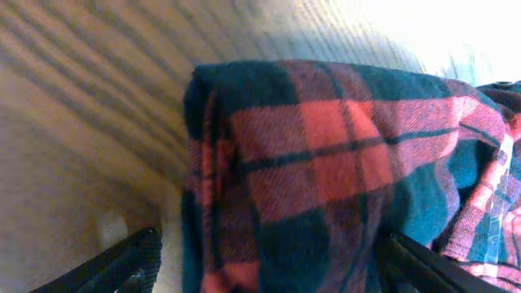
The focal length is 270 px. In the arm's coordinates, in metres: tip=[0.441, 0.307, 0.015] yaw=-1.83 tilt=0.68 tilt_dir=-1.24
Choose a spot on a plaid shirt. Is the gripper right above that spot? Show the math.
Plaid shirt: pixel (326, 155)
Where the gripper would land: (259, 240)
Offset right in the picture ≈ 0.011 m
Offset up in the picture ≈ 0.034 m
Picture right, in the arm's axes = (cos(yaw), sin(yaw)) = (cos(-1.83), sin(-1.83)) = (-0.256, -0.967)
Picture up, in the arm's axes = (-sin(yaw), cos(yaw)) = (0.967, -0.256)
Move = offset right * picture right + offset up * picture up = 0.011 * (-0.256, -0.967) + 0.034 * (0.967, -0.256) = (0.030, -0.019) m
New position = tip + move = (0.441, 0.307) + (0.030, -0.019) = (0.471, 0.288) m
Distance to move = sqrt(0.030^2 + (-0.019)^2) = 0.036 m
Lined up (within 0.02 m)? 0.036 >= 0.02, so no
